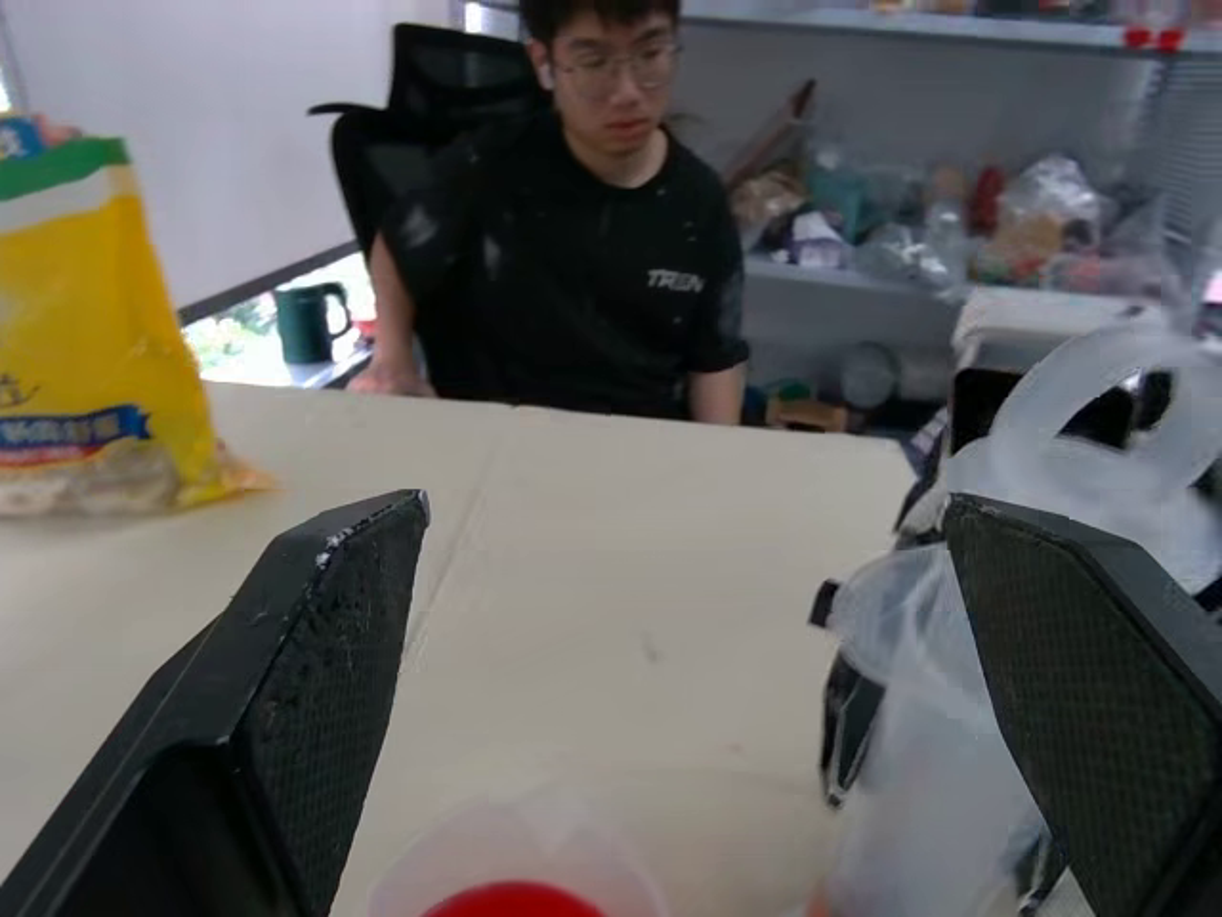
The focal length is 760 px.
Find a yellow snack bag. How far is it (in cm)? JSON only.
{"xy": [104, 405], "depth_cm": 47.7}
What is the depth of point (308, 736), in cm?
6.6
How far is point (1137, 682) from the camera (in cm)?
6.6
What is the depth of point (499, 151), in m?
0.953
